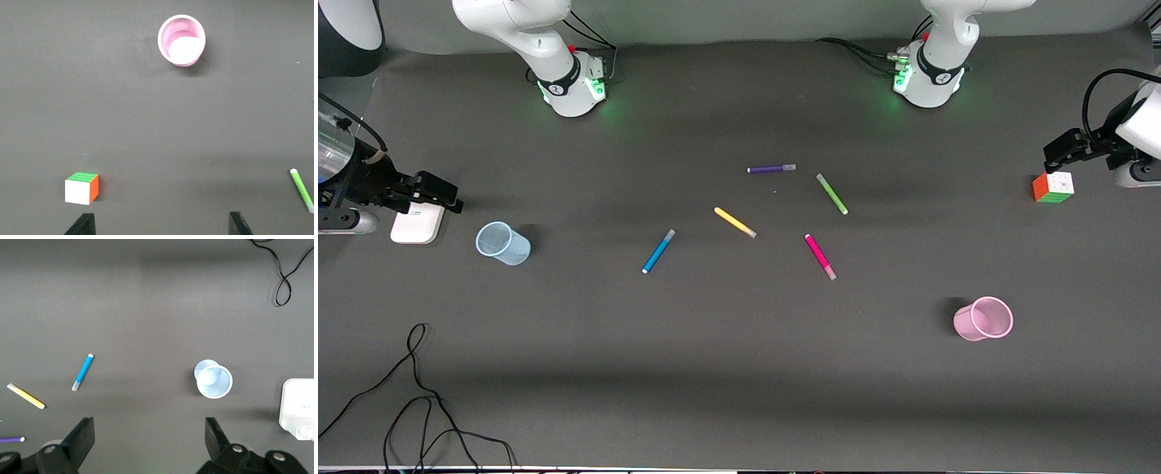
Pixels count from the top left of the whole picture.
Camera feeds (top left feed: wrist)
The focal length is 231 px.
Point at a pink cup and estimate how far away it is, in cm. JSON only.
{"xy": [182, 39], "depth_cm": 51.6}
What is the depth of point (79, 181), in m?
0.55
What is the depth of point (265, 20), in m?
0.51
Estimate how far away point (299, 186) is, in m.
0.57
